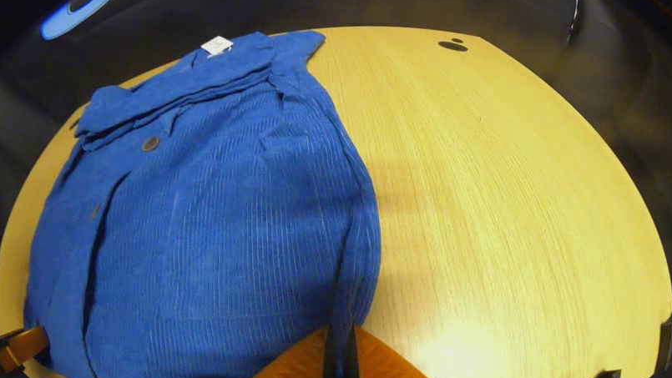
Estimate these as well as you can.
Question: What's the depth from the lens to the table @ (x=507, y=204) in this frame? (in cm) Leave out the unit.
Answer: 17.3

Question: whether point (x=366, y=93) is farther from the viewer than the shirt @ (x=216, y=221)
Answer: yep

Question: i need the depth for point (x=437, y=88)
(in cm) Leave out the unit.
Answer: 28.3

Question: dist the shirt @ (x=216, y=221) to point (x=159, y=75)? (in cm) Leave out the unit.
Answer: 43.4

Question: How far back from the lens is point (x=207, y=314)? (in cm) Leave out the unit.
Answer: 12.5

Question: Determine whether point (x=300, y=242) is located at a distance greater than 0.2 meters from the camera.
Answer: nope

